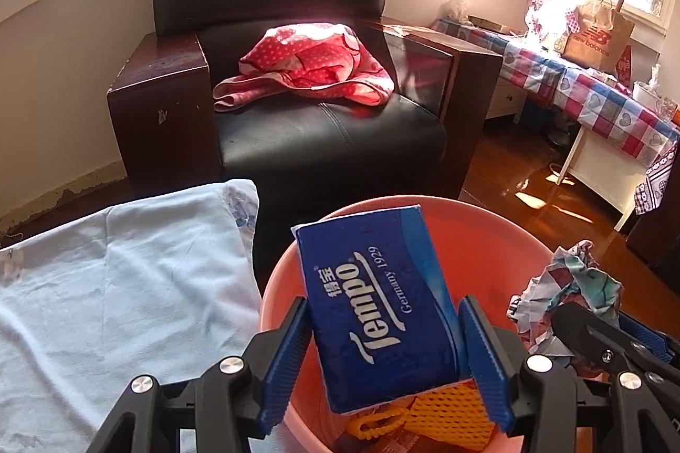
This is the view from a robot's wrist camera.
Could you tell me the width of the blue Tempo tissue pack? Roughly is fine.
roughly 5 centimeters
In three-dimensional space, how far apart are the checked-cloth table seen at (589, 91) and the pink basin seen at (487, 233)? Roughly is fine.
roughly 118 centimeters
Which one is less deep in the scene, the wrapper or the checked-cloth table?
the wrapper
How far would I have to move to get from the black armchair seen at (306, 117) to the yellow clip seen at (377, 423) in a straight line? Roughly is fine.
roughly 63 centimeters
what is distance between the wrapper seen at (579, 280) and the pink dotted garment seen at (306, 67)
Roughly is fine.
roughly 83 centimeters
